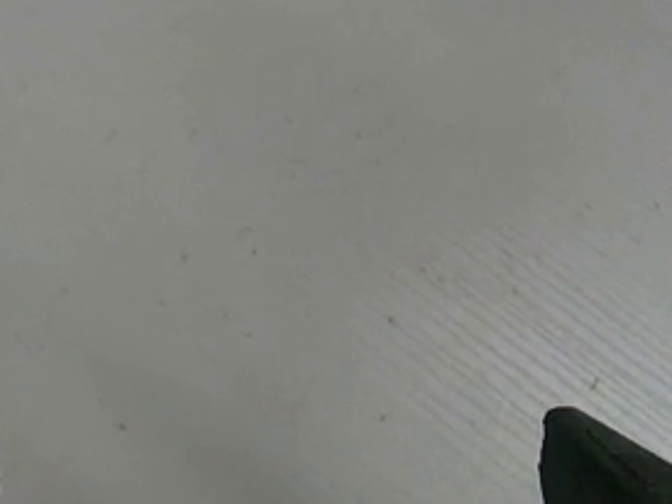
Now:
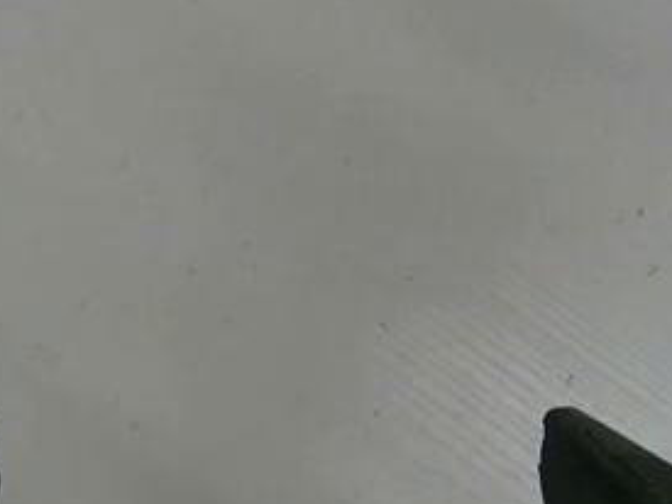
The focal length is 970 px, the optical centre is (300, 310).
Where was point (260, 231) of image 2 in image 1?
[258, 214]
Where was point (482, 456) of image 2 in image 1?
[497, 465]
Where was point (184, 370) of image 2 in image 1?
[175, 367]
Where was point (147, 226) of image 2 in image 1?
[135, 207]
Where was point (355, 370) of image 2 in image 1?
[361, 370]
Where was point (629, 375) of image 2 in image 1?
[659, 379]
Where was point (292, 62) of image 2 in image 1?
[295, 25]
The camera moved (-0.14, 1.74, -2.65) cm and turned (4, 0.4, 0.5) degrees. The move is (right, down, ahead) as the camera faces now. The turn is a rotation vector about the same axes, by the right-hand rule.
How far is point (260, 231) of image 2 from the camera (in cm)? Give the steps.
Match in image 1: (258, 214)
Lens distortion: small
Without the rotation = (258, 214) rotated by (-4, -0.4, -0.5) degrees = (251, 282)
Shift in y = 282 - 231 = 51 px
Pixels from centre = 282 - 310 = -28 px
Depth = (focal length × move down - pixels from centre × move ahead) / shift = (970 × 1.74 - (-28) × (-2.65)) / 51 = (1687.8 - 74.2) / 51 = 1613.6 / 51 = 31.6 cm
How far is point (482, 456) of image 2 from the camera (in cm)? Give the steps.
Match in image 1: (497, 465)
Lens distortion: small
Without the rotation = (497, 465) rotated by (-4, -0.4, -0.5) degrees = (494, 533)
Shift in y = 533 - 456 = 77 px
Pixels from centre = 533 - 310 = 223 px
Depth = (focal length × move down - pixels from centre × move ahead) / shift = (970 × 1.74 - 223 × (-2.65)) / 77 = (1687.8 - (-590.95)) / 77 = 2278.75 / 77 = 29.6 cm
